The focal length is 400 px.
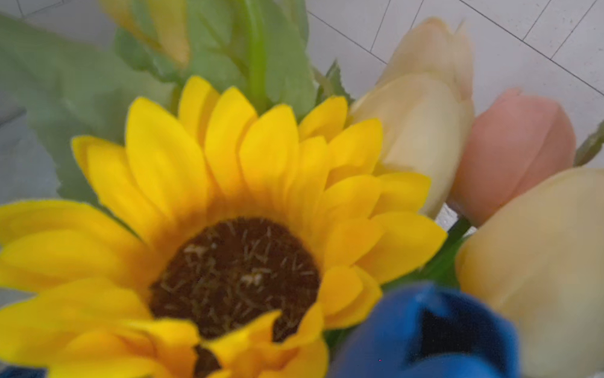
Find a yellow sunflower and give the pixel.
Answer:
[226,259]

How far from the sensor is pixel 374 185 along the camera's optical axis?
0.266ft

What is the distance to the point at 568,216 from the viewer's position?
0.07 m

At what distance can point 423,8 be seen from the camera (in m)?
0.43

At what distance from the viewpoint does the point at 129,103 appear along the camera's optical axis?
9.1cm

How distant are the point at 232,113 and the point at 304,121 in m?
0.02

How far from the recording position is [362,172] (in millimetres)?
87

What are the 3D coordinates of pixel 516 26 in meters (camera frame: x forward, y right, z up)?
(0.381, 0.227, 0.161)

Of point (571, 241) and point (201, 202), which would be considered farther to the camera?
point (201, 202)

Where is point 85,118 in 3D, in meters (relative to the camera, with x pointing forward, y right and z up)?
(0.092, -0.042, 0.014)

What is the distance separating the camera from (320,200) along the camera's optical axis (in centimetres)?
8.6

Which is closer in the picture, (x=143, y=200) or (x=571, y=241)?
(x=571, y=241)

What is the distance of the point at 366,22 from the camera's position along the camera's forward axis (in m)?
0.48

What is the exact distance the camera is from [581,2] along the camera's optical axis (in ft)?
1.09

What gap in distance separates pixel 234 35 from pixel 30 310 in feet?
0.19

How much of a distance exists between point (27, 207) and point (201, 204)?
0.03 metres

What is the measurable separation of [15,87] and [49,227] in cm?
2.6
